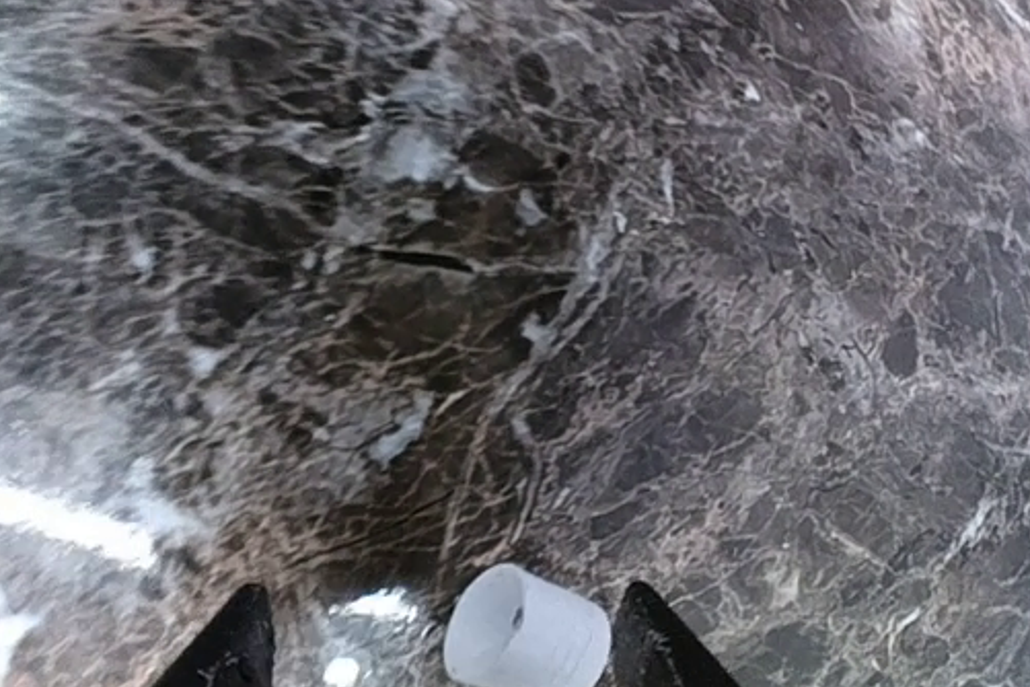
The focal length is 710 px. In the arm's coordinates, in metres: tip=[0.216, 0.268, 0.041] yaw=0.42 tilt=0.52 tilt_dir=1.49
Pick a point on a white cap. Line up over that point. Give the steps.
White cap: pixel (527, 640)
Where the gripper would land: (397, 538)
Error right in the image ≈ 0.018 m
Error up in the image ≈ -0.012 m
Image right, in the arm's axes = (cos(yaw), sin(yaw)) = (cos(0.42), sin(0.42)) = (0.913, 0.408)
Image up, in the arm's axes = (-sin(yaw), cos(yaw)) = (-0.408, 0.913)
Move = error right × image right + error up × image up = 0.018 × (0.913, 0.408) + (-0.012) × (-0.408, 0.913) = (0.021, -0.004) m
Goal = tip + move = (0.216, 0.268) + (0.021, -0.004) = (0.237, 0.264) m
Distance to move = √(0.021² + (-0.004)²) = 0.021 m
Lined up before moving (within 0.02 m)? 0.021 ≥ 0.02, so no
